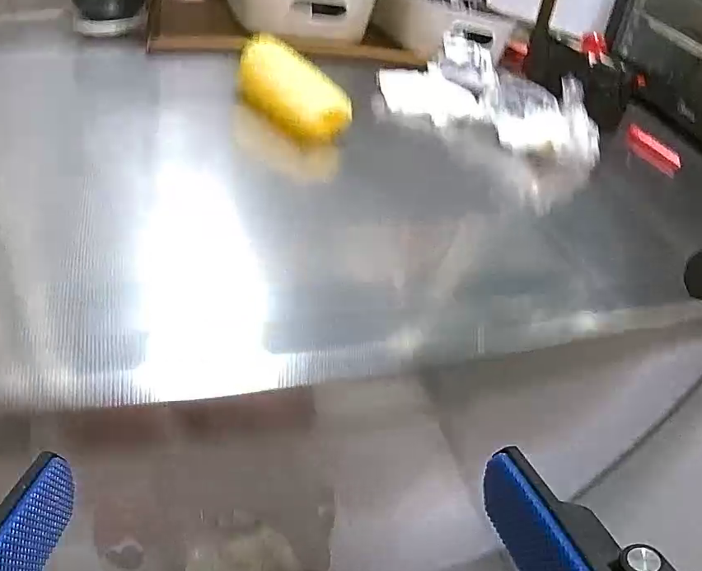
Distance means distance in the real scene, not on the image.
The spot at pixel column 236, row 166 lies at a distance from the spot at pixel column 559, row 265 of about 7.5 inches.
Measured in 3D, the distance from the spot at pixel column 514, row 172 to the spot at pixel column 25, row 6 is 23.3 inches.
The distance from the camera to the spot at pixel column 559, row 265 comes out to 10.8 inches.
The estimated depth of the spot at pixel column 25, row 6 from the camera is 18.3 inches.
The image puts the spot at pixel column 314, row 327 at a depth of 7.7 inches.
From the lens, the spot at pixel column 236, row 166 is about 10.7 inches away.
